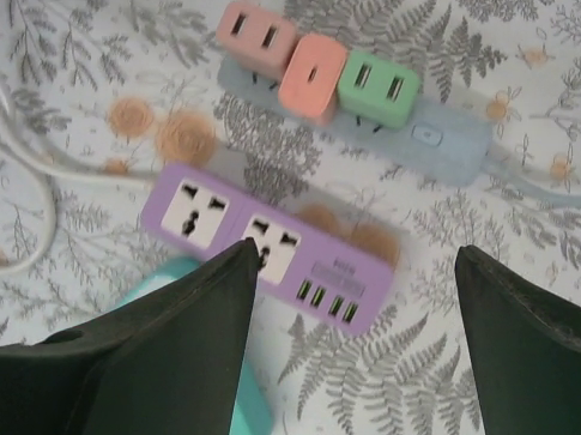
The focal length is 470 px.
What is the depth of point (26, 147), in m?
0.321
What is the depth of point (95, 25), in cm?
32.5
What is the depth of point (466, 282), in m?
0.133
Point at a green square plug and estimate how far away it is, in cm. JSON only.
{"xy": [377, 89], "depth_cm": 24.6}
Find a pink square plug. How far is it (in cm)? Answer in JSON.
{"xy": [254, 36], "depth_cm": 24.9}
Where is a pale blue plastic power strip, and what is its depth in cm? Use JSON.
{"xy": [437, 134], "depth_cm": 28.9}
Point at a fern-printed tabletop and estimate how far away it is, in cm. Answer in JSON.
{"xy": [563, 269], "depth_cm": 31.5}
